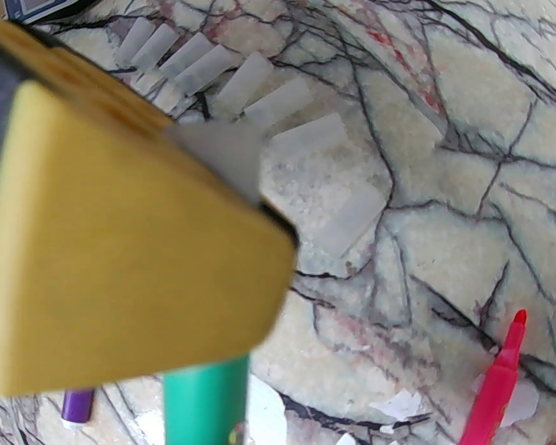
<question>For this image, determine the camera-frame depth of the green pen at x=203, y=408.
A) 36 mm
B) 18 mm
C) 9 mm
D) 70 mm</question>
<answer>D</answer>
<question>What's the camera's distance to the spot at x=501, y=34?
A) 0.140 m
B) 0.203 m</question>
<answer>B</answer>
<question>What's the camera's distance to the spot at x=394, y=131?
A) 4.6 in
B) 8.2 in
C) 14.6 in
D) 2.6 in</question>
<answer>B</answer>
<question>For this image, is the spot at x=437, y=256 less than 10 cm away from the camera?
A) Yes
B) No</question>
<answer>B</answer>
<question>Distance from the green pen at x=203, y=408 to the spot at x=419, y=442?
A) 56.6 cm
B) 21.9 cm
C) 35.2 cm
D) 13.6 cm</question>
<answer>D</answer>
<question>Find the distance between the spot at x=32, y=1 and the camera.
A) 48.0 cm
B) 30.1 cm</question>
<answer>B</answer>
